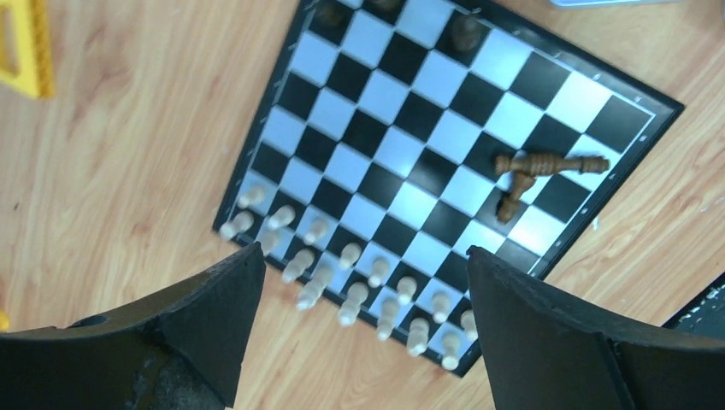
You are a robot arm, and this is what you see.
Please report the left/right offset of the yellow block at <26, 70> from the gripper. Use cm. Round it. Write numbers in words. left by thirty-three centimetres
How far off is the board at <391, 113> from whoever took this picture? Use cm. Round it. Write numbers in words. twenty-nine centimetres
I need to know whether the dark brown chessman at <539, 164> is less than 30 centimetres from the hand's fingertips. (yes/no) yes
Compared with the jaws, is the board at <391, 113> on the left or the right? right
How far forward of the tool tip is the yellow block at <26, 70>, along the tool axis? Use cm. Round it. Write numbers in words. twenty-five centimetres
